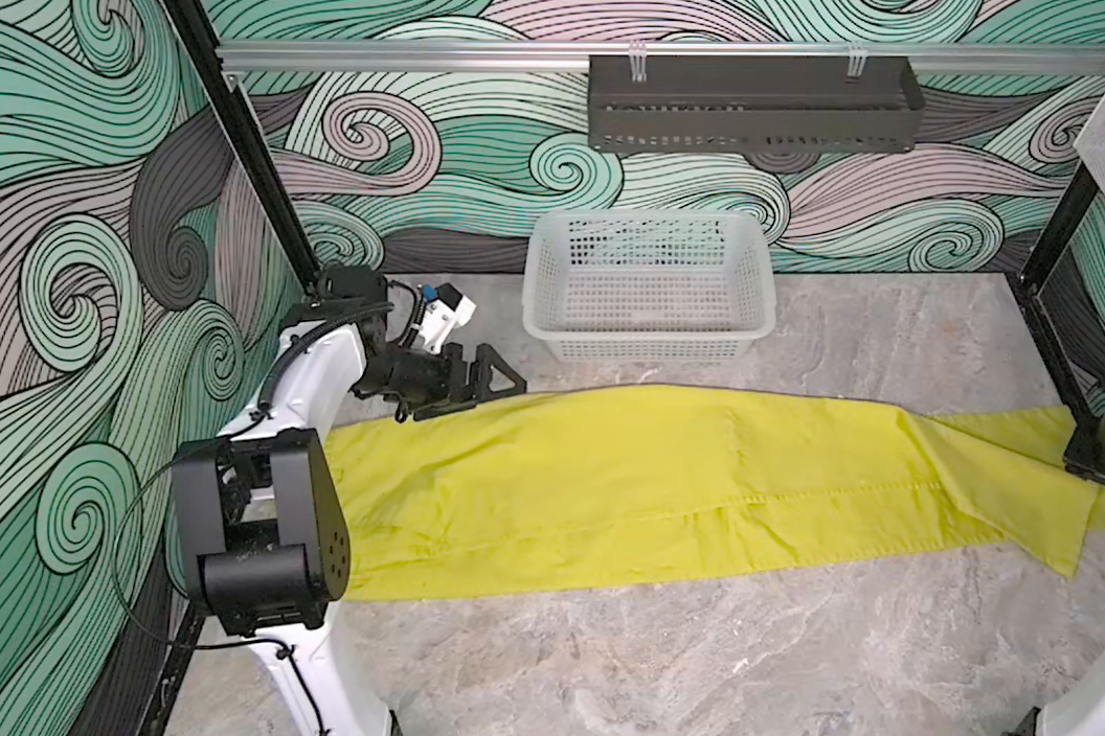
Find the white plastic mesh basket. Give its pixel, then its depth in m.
(607, 288), 1.214 m
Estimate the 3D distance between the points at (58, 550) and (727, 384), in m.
0.791
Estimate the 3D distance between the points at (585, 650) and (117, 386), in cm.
58.6
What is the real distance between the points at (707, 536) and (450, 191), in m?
0.640
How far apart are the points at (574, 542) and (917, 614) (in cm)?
41.2
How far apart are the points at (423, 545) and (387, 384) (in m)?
0.239
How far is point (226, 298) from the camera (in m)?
1.035
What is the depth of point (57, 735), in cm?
73.1
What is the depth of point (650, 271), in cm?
123.4
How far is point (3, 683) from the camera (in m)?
0.670
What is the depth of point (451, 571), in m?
0.917
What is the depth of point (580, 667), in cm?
84.8
